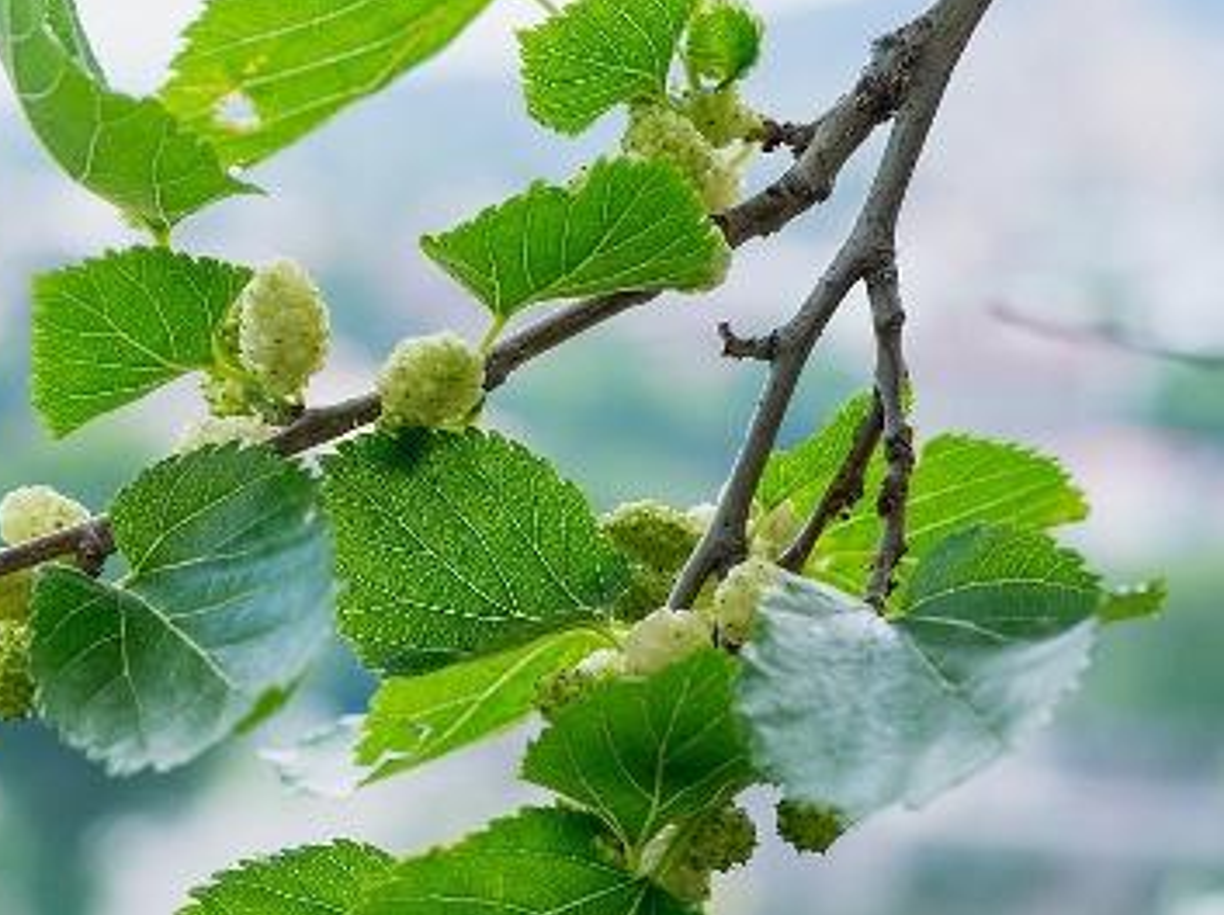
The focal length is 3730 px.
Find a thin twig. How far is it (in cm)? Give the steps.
Position in the image: (889, 424)
Opposite edges: (882, 608), (889, 254)
Span in pixels = sqrt((889 - 882)^2 + (608 - 254)^2) = 354 px
True span: about 4.9 cm
Distance from the camera = focal length * true span / span in pixels = 3730 * 4.9 / 354 = 51.6 cm
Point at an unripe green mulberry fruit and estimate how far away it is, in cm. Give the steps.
Position in the image: (282, 327)
Opposite edges: (279, 261), (286, 396)
Span in pixels = sqrt((286 - 279)^2 + (396 - 261)^2) = 135 px
True span: about 1.9 cm
Distance from the camera = focal length * true span / span in pixels = 3730 * 1.9 / 135 = 52.5 cm
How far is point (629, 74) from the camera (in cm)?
57.2
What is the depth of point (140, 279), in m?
0.527
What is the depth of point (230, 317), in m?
0.537
